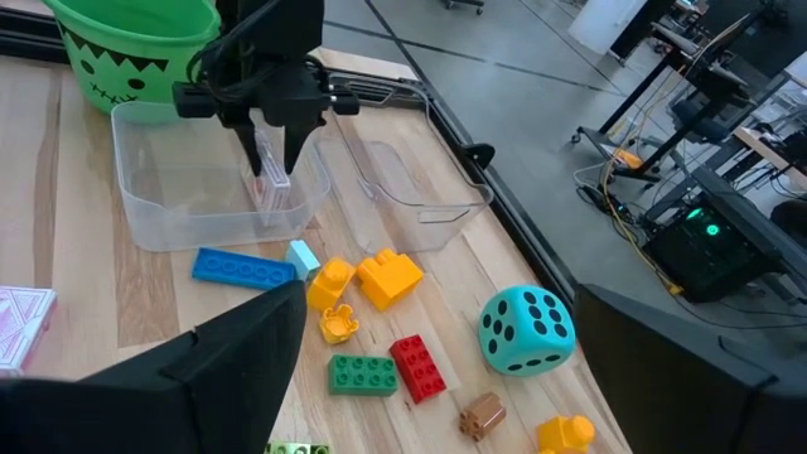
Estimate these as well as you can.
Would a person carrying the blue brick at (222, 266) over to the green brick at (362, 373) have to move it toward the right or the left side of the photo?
right
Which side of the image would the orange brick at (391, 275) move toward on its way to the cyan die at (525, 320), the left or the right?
right
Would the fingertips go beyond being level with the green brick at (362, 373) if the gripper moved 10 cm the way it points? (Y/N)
N
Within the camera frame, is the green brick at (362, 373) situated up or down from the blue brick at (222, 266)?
down
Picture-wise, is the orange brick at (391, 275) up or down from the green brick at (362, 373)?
up
